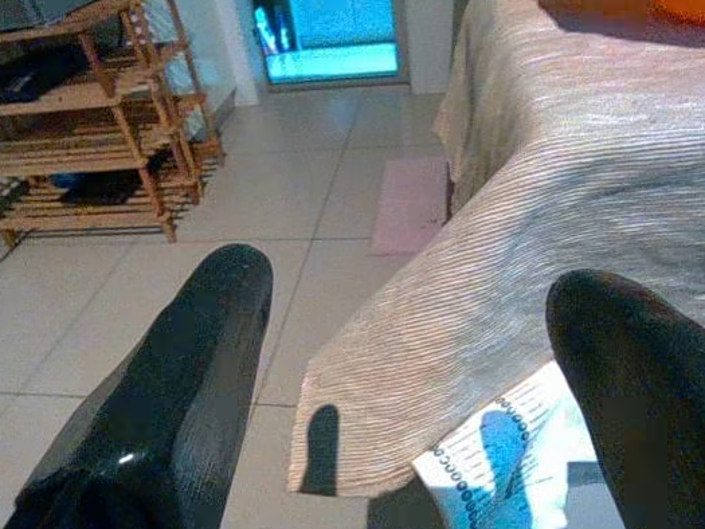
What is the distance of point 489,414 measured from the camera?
0.677 feet

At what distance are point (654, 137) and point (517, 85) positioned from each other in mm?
66

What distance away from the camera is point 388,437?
199mm

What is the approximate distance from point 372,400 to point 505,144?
0.357 feet

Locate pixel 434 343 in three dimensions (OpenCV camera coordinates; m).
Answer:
(0.028, 0.026, 0.185)

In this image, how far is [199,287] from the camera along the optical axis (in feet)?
0.278

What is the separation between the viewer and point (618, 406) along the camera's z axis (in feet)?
0.262

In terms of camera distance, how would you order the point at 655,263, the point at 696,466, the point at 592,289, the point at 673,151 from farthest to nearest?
the point at 655,263 > the point at 673,151 > the point at 592,289 > the point at 696,466

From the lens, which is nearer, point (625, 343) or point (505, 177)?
point (625, 343)

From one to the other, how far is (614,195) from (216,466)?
0.151m

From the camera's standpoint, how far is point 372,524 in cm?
88.5

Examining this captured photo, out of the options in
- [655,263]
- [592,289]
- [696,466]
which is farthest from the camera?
[655,263]

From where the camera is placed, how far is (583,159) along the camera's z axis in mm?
167

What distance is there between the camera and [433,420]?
0.197 meters

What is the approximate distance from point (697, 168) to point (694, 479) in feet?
0.438

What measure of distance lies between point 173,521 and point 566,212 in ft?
0.498

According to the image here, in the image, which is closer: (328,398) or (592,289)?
(592,289)

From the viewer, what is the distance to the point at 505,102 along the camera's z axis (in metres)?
0.220

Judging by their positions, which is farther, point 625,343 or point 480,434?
point 480,434

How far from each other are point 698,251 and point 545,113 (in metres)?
0.072

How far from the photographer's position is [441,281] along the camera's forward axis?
7.14 inches

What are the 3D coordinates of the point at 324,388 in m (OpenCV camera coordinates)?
(-0.011, 0.049, 0.220)

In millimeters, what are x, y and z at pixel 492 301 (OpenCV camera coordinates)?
(47, 12, 183)
